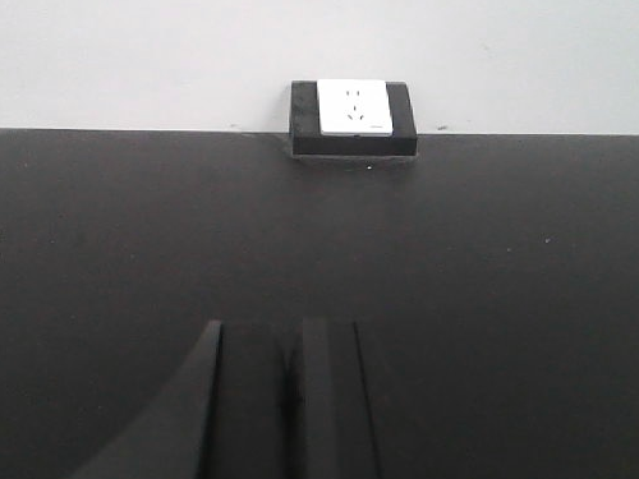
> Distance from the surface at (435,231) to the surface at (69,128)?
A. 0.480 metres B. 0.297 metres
A
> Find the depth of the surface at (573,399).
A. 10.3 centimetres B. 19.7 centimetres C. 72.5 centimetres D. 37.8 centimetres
D
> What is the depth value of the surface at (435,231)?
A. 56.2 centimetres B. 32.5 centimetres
A
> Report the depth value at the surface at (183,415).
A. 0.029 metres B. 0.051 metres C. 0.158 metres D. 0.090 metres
D
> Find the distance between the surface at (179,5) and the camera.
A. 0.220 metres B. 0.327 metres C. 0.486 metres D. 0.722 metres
D
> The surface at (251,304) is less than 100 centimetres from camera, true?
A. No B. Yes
B
